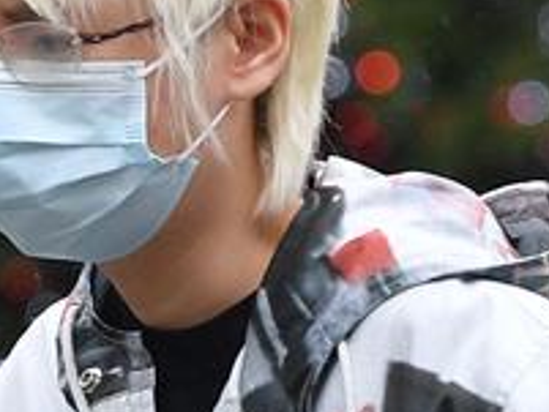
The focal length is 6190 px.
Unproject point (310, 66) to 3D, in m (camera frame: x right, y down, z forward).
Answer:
(0.03, -0.12, 5.21)

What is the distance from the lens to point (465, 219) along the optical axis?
199 inches

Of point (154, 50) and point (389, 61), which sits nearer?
point (154, 50)

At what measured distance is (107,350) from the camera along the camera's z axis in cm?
531

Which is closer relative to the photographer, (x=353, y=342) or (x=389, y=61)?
(x=353, y=342)

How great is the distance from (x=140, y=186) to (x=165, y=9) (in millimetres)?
226

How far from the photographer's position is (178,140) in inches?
202

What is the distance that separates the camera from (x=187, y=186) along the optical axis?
516cm

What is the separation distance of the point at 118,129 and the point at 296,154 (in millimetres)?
150

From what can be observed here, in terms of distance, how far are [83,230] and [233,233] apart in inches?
6.0

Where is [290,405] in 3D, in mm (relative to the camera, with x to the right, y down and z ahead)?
(13, 156, 4846)

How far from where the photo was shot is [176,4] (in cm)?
500

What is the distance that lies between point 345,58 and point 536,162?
425 millimetres

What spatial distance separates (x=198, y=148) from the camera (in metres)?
5.14

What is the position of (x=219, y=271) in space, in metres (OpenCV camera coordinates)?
(-0.05, 0.05, 5.14)

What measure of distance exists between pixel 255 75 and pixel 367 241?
22 centimetres

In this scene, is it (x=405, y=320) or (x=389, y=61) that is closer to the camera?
(x=405, y=320)

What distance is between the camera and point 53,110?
204 inches

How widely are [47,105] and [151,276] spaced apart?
0.17 metres

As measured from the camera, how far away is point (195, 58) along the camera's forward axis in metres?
5.06

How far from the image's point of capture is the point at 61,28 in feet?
16.5
